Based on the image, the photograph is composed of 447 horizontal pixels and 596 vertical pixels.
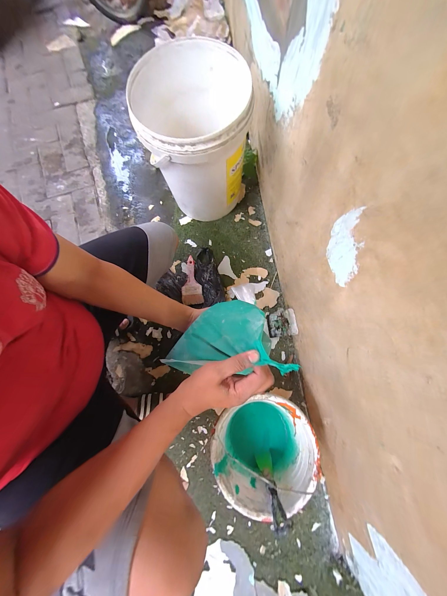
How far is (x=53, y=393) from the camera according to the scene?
27.4 centimetres

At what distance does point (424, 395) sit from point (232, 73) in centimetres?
85.2

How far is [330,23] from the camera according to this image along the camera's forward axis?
12.95 inches

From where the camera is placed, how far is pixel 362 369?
0.352 m

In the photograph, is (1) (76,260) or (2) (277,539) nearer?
(1) (76,260)

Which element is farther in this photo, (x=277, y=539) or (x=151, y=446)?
(x=277, y=539)

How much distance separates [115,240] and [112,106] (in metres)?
1.106

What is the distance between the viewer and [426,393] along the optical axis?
24.3 cm

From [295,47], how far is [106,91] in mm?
1319

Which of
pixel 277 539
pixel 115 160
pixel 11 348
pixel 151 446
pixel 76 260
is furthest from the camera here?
pixel 115 160

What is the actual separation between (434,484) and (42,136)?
185.9 cm

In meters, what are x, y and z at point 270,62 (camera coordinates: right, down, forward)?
(0.137, -0.676, 0.587)

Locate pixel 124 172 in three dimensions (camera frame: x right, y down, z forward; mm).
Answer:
(-464, -585, 955)

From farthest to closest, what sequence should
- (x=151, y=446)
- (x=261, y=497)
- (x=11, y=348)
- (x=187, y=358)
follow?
(x=261, y=497) → (x=187, y=358) → (x=151, y=446) → (x=11, y=348)

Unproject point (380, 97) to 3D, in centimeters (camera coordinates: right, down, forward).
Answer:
(19.5, -25.0, 25.5)

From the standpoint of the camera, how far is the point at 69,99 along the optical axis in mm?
1224

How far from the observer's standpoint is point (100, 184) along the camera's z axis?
0.945 metres

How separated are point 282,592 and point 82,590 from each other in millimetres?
566

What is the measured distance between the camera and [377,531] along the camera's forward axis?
376 mm

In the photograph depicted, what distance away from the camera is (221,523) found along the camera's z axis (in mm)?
559

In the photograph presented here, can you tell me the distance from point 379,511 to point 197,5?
260.7 cm

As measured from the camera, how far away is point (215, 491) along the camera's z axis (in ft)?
1.898

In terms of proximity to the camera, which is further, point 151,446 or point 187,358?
point 187,358
